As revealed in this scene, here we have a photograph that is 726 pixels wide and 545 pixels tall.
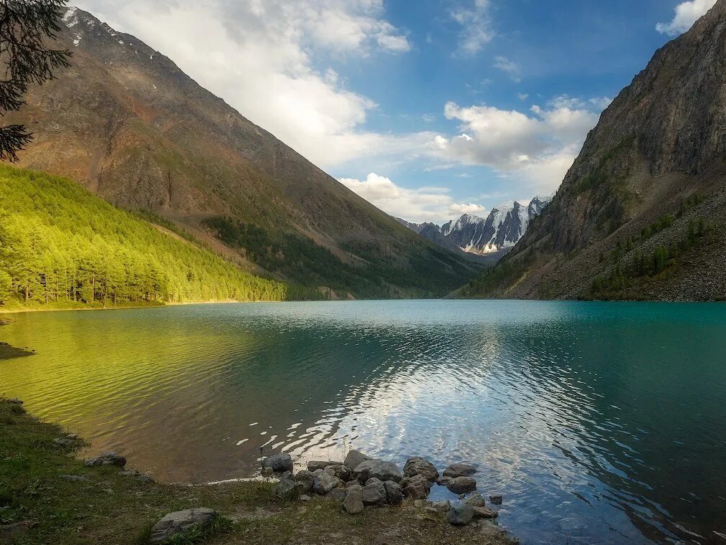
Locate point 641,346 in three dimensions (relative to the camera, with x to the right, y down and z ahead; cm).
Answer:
(3194, 860, 4946)

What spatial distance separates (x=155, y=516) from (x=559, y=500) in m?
13.3

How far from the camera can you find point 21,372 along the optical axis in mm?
31772

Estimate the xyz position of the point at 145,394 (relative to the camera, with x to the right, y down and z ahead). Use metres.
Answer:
(-15.22, 8.59, 27.89)

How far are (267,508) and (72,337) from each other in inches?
2207

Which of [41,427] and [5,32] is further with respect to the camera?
[41,427]

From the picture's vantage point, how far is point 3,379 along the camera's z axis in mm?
28887

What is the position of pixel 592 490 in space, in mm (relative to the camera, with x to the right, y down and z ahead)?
(8439, 8081, 15548)

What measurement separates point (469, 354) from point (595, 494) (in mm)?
31810

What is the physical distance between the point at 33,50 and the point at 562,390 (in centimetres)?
3448

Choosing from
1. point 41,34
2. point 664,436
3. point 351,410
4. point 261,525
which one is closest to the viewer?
point 261,525

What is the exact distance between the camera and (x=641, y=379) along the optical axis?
3310cm

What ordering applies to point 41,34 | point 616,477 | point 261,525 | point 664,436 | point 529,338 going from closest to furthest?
point 261,525 → point 41,34 → point 616,477 → point 664,436 → point 529,338

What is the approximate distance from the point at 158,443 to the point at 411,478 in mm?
12395

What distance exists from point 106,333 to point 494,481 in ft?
209

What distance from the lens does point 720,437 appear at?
20.5m

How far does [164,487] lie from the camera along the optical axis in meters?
14.5

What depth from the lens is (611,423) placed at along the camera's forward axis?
23.1 m

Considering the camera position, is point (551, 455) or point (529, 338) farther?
point (529, 338)

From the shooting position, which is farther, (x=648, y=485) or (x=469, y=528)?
(x=648, y=485)

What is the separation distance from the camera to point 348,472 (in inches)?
643

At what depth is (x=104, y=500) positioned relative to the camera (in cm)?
1206

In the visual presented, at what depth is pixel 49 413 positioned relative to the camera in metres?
22.8
